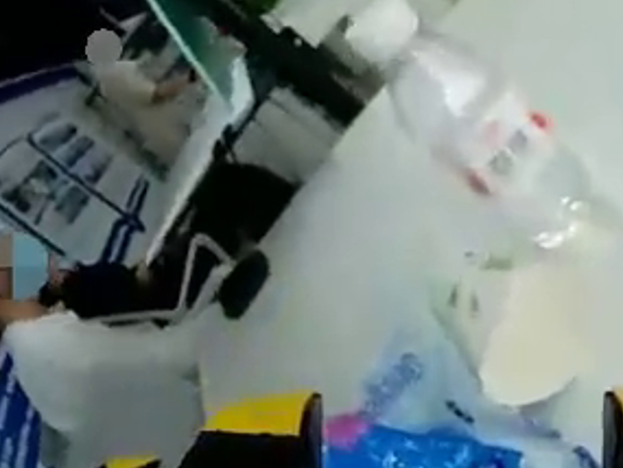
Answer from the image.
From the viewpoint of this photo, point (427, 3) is 72.2 inches away.
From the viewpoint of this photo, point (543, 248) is 10.3 inches away.
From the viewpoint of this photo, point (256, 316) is 22.3 inches away.
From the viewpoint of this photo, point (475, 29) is 19.6 inches away.
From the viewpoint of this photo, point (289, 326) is 19.0 inches away.
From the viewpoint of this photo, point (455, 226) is 13.6 inches away.
